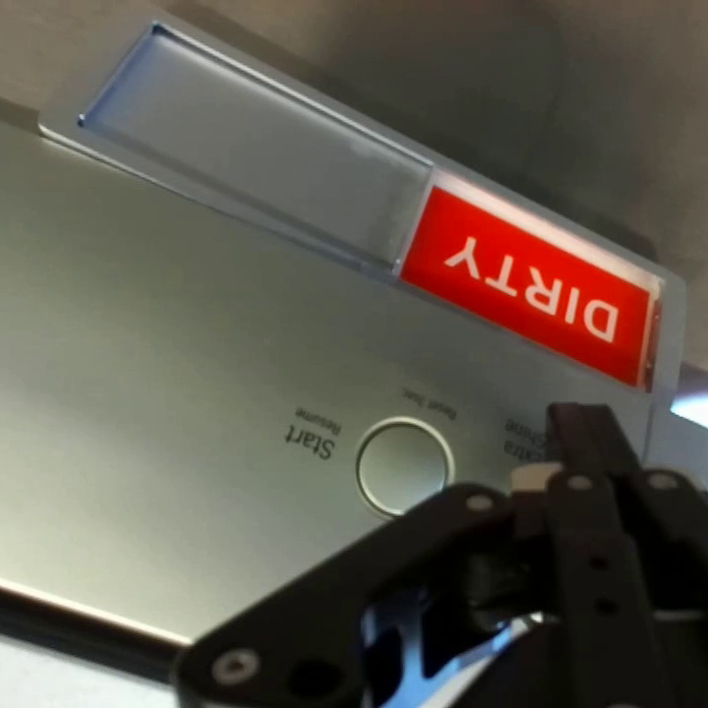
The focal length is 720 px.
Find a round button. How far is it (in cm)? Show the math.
Pixel: (403, 458)
Opposite edges: (360, 487), (441, 438)
Span in the image = √((441 − 360)² + (487 − 438)²) = 95 px
Actual span ≈ 2.2 cm
Distance = focal length × actual span ÷ span in the image = 720 × 2.2 ÷ 95 = 16.7 cm
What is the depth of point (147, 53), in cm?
18.6
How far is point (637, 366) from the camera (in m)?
0.210
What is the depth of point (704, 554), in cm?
9.9
